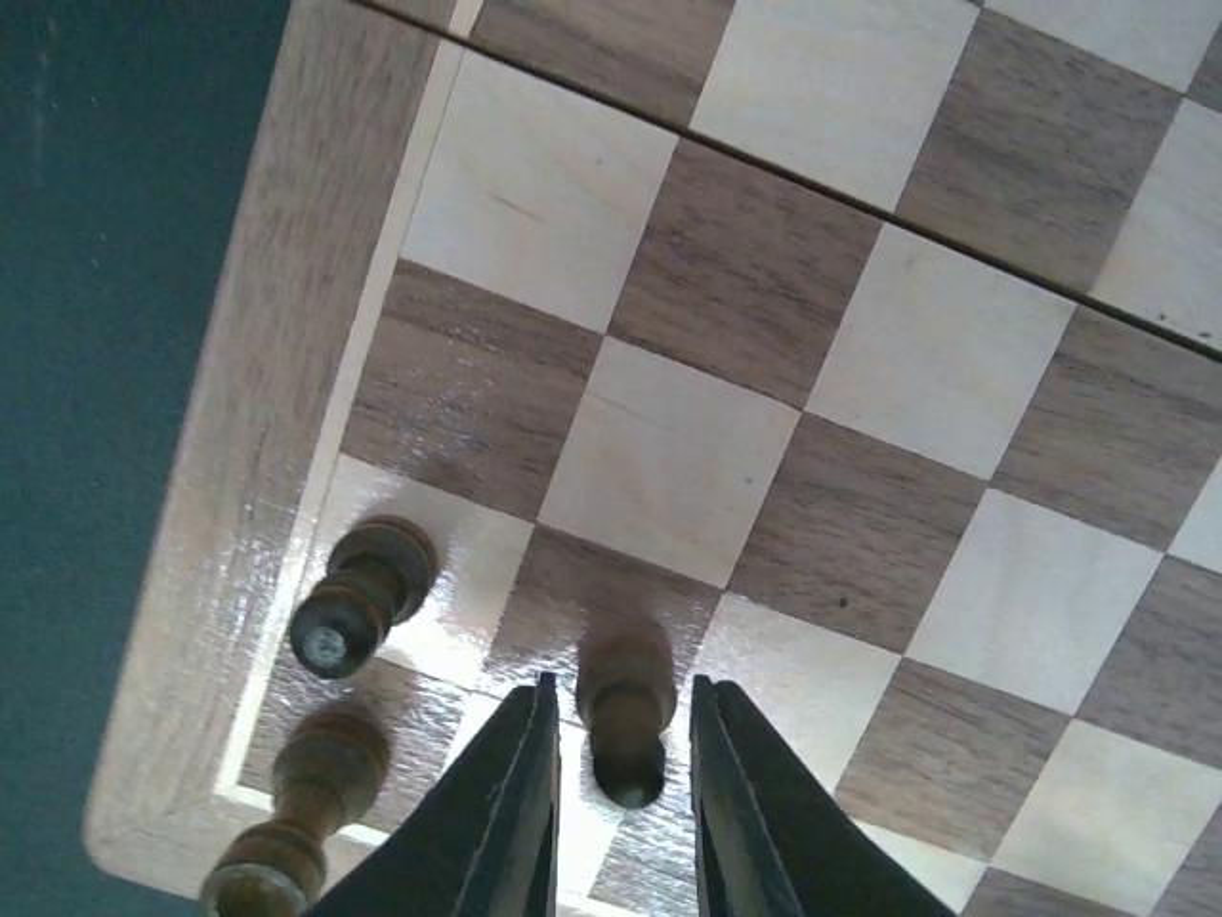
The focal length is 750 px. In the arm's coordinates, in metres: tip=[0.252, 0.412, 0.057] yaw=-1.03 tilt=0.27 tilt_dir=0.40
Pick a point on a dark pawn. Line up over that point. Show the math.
Dark pawn: at (627, 711)
Where the gripper would land: (624, 720)
Offset right in the picture: about 0.001 m
Offset up in the picture: about -0.002 m
Picture right, in the arm's axes = (cos(yaw), sin(yaw)) = (cos(-1.03), sin(-1.03)) = (0.515, -0.857)
Picture up, in the arm's axes = (-sin(yaw), cos(yaw)) = (0.857, 0.515)
Move = offset right * picture right + offset up * picture up = 0.001 * (0.515, -0.857) + (-0.002) * (0.857, 0.515) = (-0.001, -0.002) m
Target = tip + move = (0.252, 0.412) + (-0.001, -0.002) = (0.251, 0.410) m
Distance to move = sqrt((-0.001)^2 + (-0.002)^2) = 0.002 m
Lined up to begin with (within 0.02 m)? 0.002 < 0.02, so yes
